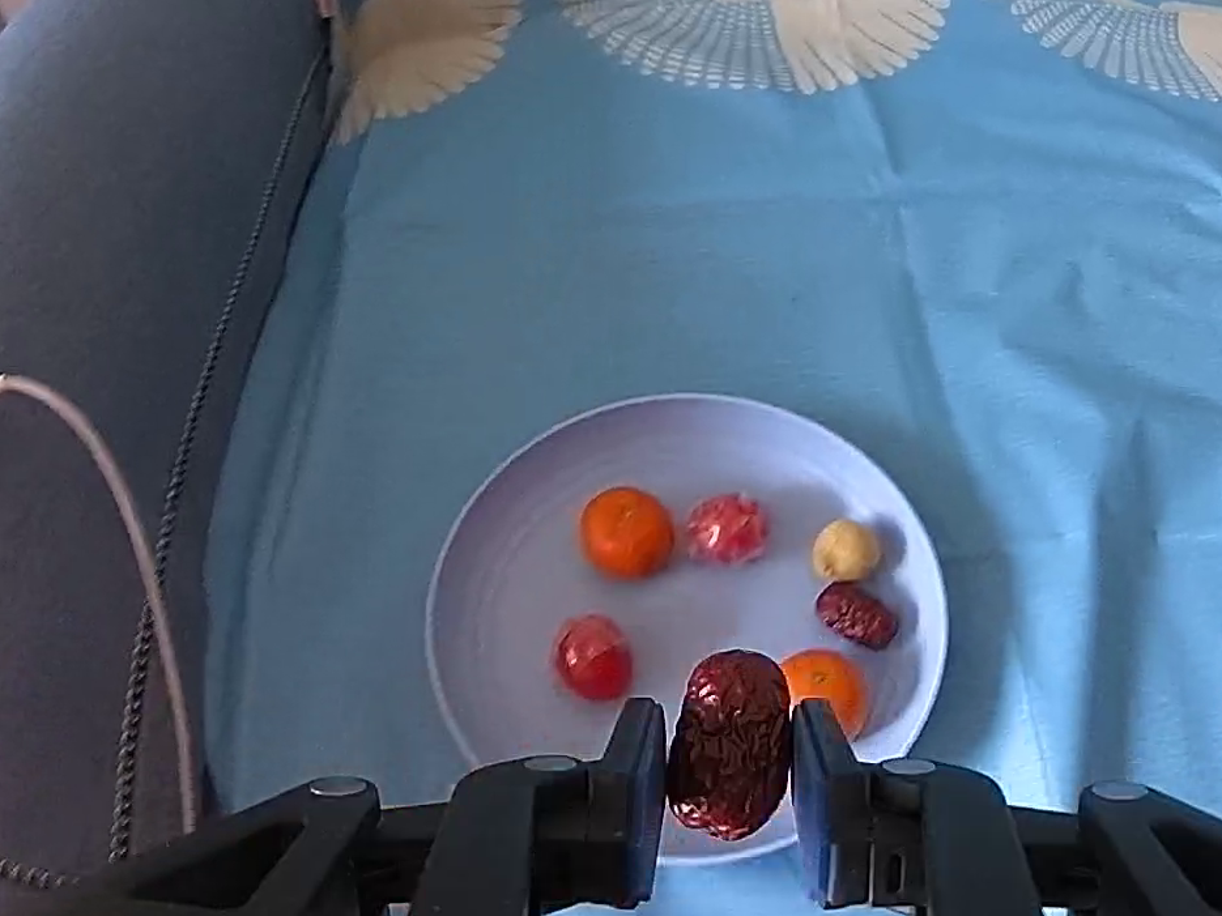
Sliding the small pale round fruit @ (x=843, y=553) straight sideways out of the frame, which way is the shorter trip, right or left? Answer: Right
Hit the small pale round fruit @ (x=843, y=553) from its right side, as seen in the image: would it move toward the picture's middle? Answer: Yes
